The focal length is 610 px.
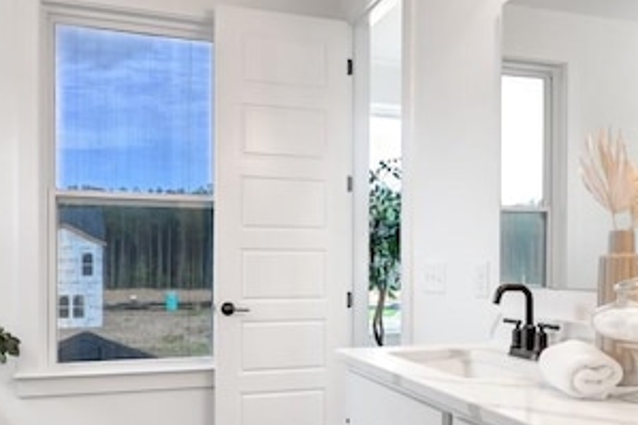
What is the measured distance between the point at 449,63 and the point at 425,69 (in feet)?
0.63

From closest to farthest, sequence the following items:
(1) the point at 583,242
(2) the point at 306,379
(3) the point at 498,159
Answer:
(1) the point at 583,242 → (3) the point at 498,159 → (2) the point at 306,379

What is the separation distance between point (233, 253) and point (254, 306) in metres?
0.28

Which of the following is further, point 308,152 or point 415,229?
point 308,152

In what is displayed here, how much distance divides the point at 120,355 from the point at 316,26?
195 centimetres

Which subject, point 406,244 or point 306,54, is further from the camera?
point 306,54

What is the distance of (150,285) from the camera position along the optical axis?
311 centimetres

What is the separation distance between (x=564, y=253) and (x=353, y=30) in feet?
6.67

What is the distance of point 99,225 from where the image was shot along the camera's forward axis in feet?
10.0

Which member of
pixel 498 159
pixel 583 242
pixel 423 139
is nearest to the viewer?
pixel 583 242

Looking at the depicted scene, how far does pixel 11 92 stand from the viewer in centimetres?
293

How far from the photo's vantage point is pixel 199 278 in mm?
3190

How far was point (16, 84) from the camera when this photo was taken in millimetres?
2936

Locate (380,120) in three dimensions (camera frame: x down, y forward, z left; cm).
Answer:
(-67, 471, -47)

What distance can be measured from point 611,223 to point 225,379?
2.01m

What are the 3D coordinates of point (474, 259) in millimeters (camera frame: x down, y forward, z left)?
(168, 2081, -536)

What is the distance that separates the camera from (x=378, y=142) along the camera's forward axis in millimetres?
4667

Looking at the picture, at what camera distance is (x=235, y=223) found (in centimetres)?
301

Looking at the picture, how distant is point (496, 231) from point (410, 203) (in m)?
0.64

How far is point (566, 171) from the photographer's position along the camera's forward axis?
167cm

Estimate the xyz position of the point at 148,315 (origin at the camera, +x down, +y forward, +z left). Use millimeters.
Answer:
(533, 3097, 867)

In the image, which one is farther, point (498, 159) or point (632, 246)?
point (498, 159)

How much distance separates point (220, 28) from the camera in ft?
10.1
